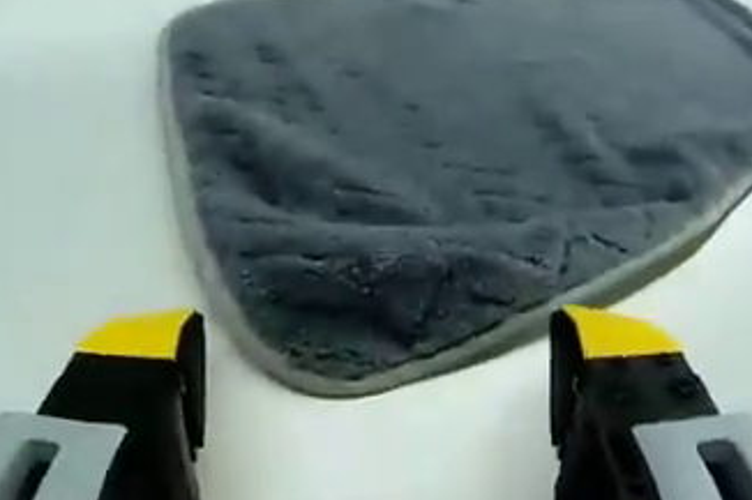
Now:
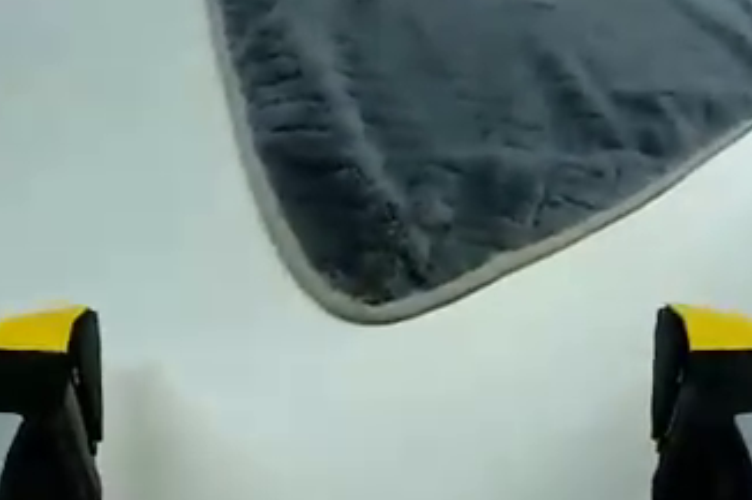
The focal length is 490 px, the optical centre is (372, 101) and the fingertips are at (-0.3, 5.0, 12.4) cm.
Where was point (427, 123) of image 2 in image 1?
[415, 194]
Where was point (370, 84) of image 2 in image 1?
[347, 157]
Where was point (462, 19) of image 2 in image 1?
[451, 82]
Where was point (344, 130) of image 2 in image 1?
[318, 207]
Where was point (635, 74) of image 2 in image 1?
[644, 126]
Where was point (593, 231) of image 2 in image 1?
[636, 282]
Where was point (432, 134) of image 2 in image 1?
[420, 205]
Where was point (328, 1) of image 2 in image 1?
[301, 71]
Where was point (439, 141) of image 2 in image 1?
[428, 212]
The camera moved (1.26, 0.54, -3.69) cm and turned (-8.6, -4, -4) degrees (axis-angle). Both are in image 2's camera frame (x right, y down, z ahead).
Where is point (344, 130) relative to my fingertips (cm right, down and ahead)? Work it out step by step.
Match in image 1: (318, 207)
Lens distortion: small
With the camera's turn undone = (318, 207) rotated by (8.6, 4, 4) degrees = (349, 129)
Shift in x = 349 - 344 = 5 px, too small to triangulate
Depth ≈ 20.4 cm
Right of the camera = (x - centre x) · depth / focal length = (344 - 372) · 20.4 / 490 = -1.2 cm
Down from the camera = (y - centre y) · depth / focal length = (130 - 101) · 20.4 / 490 = 1.2 cm
Offset = (right, down, depth) - fingertips = (-1.2, 1.2, 20.4) - (-0.3, 5.0, 12.4) = (-0.9, -3.8, 8.0) cm
Between the fingers? no
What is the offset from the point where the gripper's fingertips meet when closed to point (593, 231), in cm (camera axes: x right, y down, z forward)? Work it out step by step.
Match in image 1: (636, 282)
Lens distortion: too large to triangulate
Depth ≈ 17.6 cm
Right of the camera ≈ 8.8 cm
Down from the camera ≈ 5.2 cm
Offset = (right, down, depth) - fingertips = (8.8, 5.2, 17.6) - (-0.3, 5.0, 12.4) = (9.1, 0.2, 5.2) cm
Between the fingers? no
